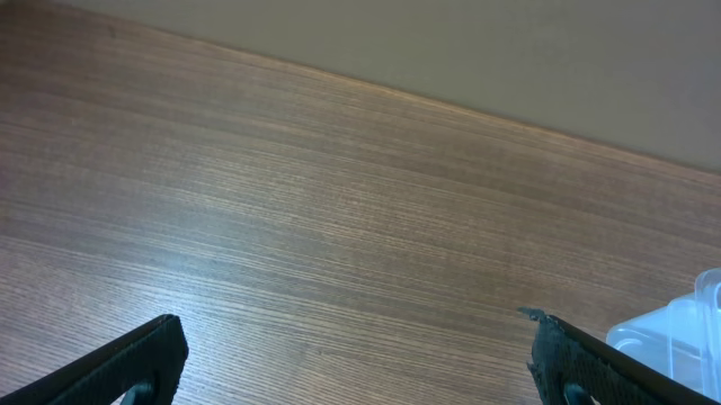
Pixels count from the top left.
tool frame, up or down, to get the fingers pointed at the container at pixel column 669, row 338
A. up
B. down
B
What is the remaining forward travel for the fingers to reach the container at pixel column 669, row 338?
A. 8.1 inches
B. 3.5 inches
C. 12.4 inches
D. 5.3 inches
D
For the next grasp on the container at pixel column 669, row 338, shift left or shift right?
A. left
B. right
B
